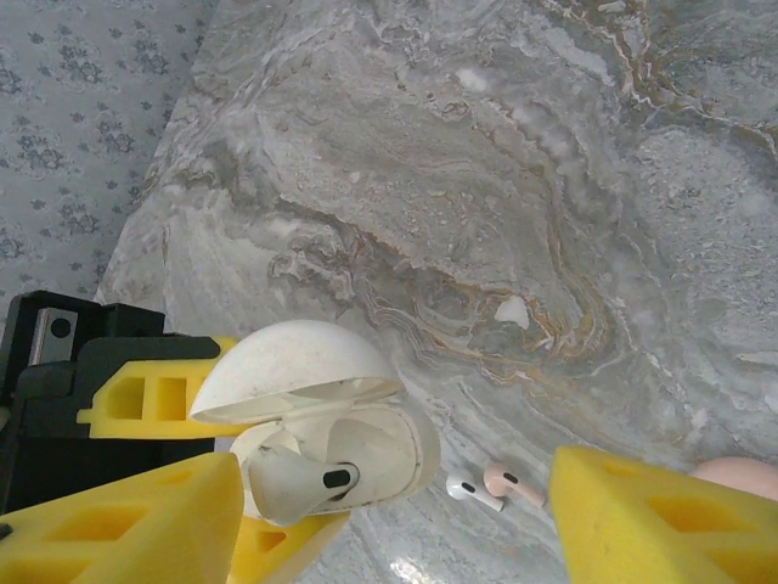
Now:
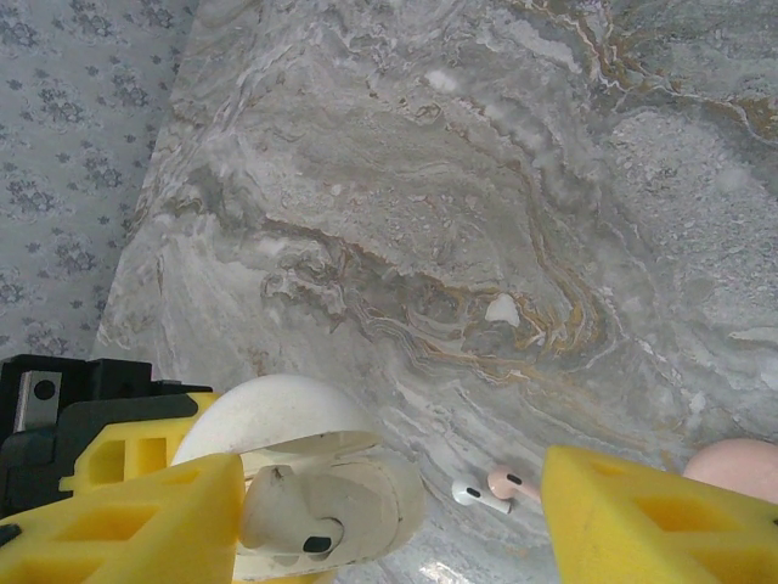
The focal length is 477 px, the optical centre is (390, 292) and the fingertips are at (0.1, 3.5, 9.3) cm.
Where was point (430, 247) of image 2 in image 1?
[446, 243]
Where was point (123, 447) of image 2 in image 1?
[142, 384]
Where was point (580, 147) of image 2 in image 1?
[605, 159]
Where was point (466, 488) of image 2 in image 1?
[461, 482]
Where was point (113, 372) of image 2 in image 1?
[128, 318]
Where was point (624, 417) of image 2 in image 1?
[625, 427]
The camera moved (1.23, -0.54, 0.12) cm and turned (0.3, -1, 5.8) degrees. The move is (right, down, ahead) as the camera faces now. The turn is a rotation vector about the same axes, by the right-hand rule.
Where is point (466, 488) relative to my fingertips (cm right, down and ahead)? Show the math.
Same point in image 1: (461, 482)
Lens distortion: small
With the camera's turn undone = (461, 482) rotated by (-0.3, 1, -5.8) degrees = (489, 477)
Disparity in x = 489 - 466 = 23 px
Pixels from centre = 489 - 390 = 99 px
Depth = (focal length * move right - pixels from centre * move ahead) / disparity = (477 * 1.23 - 99 * 0.12) / 23 = (586.71 - 11.88) / 23 = 574.83 / 23 = 25.0 cm
Right of the camera = (x - centre x) * depth / focal length = (466 - 390) * 25.0 / 477 = 4.0 cm
Down from the camera = (y - centre y) * depth / focal length = (488 - 292) * 25.0 / 477 = 10.3 cm
Offset = (right, down, depth) - fingertips = (4.0, 10.3, 25.0) - (0.1, 3.5, 9.3) = (3.9, 6.8, 15.7) cm
Between the fingers? no
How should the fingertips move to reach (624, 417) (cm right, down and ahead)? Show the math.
Same point in image 1: (625, 427)
Lens distortion: small
With the camera's turn undone = (625, 427) rotated by (-0.3, 1, -5.8) degrees = (649, 406)
Disparity in x = 649 - 624 = 25 px
Pixels from centre = 649 - 390 = 259 px
Depth = (focal length * move right - pixels from centre * move ahead) / disparity = (477 * 1.23 - 259 * 0.12) / 25 = (586.71 - 31.08) / 25 = 555.63 / 25 = 22.2 cm
Right of the camera = (x - centre x) * depth / focal length = (624 - 390) * 22.2 / 477 = 10.9 cm
Down from the camera = (y - centre y) * depth / focal length = (417 - 292) * 22.2 / 477 = 5.8 cm
Offset = (right, down, depth) - fingertips = (10.9, 5.8, 22.2) - (0.1, 3.5, 9.3) = (10.8, 2.3, 12.9) cm
Between the fingers? no
